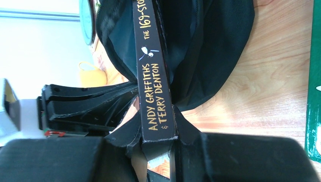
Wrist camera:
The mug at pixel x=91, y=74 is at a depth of 63 cm.
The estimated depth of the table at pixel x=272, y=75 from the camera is 17 cm.
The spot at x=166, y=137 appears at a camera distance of 8 cm.
